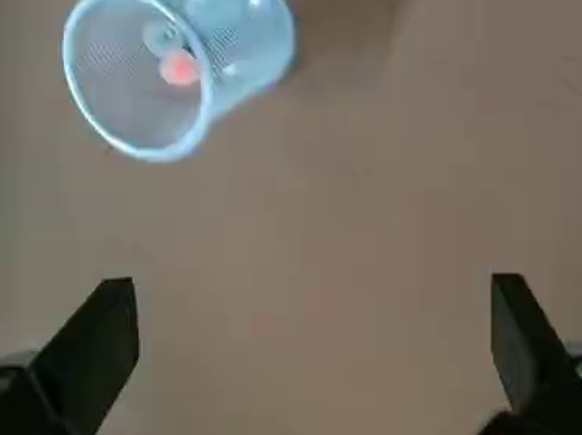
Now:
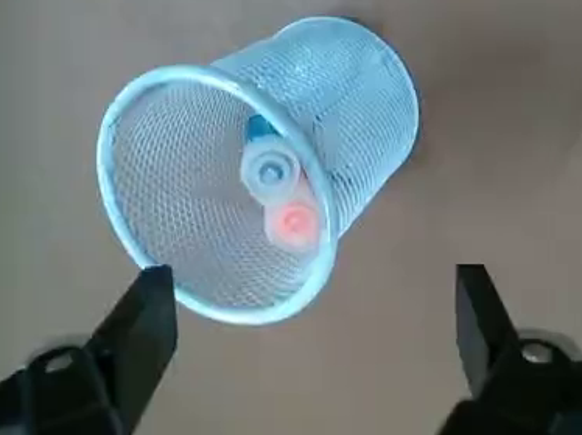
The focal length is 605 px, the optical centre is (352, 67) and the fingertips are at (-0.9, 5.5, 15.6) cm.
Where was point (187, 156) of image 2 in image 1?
[122, 50]
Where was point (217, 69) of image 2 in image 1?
out of view
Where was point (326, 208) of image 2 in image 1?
[201, 64]
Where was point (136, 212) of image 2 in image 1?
[93, 94]
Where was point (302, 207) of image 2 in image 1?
[186, 59]
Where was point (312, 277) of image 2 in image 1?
[198, 119]
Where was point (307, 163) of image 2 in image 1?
[188, 36]
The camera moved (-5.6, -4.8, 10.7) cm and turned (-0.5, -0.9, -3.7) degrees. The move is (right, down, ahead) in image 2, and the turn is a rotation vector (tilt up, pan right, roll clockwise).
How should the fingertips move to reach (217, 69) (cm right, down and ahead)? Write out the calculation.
Same point in image 1: out of view, so can't triangulate
Estimated depth ~ 18.4 cm
Right of the camera = (x - centre x) * depth / focal length = (217 - 352) * 18.4 / 605 = -4.1 cm
Down from the camera = (y - centre y) * depth / focal length = (69 - 67) * 18.4 / 605 = 0.1 cm
From the fingertips = (right, down, depth) - fingertips = (-4.1, 0.1, 18.4) - (-0.9, 5.5, 15.6) = (-3.2, -5.4, 2.8) cm
If I closed now, would that point be between the fingertips? no
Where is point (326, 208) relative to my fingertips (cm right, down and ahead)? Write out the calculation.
Same point in image 1: (201, 64)
Lens distortion: small
Without the rotation = (201, 64) rotated by (0.5, 0.9, 3.7) degrees = (212, 49)
Disparity in y = 49 - 208 = -159 px
Pixels from centre = 49 - 67 = -18 px
Depth = (focal length * move down - pixels from centre * move ahead) / disparity = (605 * (-4.8) - (-18) * 10.7) / (-159) = (-2904 - (-192.6)) / (-159) = -2711.4 / (-159) = 17.1 cm
Right of the camera = (x - centre x) * depth / focal length = (326 - 352) * 17.1 / 605 = -0.7 cm
Down from the camera = (y - centre y) * depth / focal length = (208 - 67) * 17.1 / 605 = 4.0 cm
From the fingertips = (right, down, depth) - fingertips = (-0.7, 4.0, 17.1) - (-0.9, 5.5, 15.6) = (0.2, -1.5, 1.5) cm
If I closed now, would that point be between the fingertips? no
